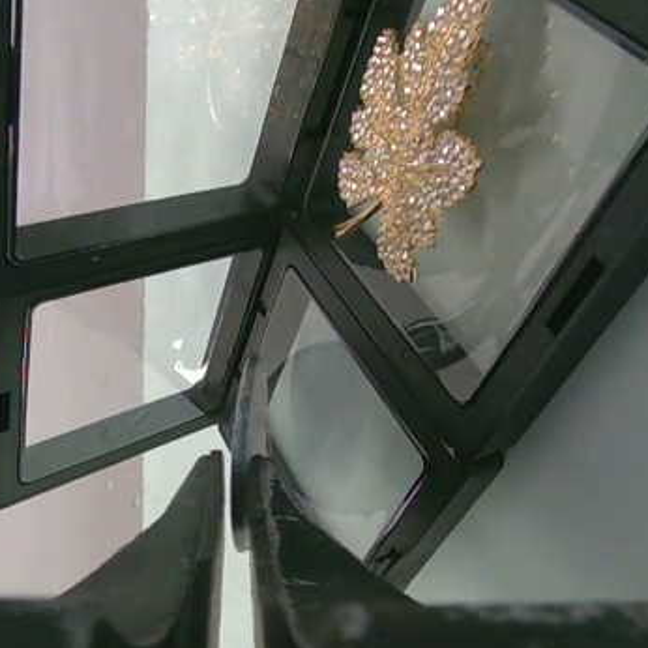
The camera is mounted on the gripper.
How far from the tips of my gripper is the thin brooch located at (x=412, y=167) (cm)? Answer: About 7 cm
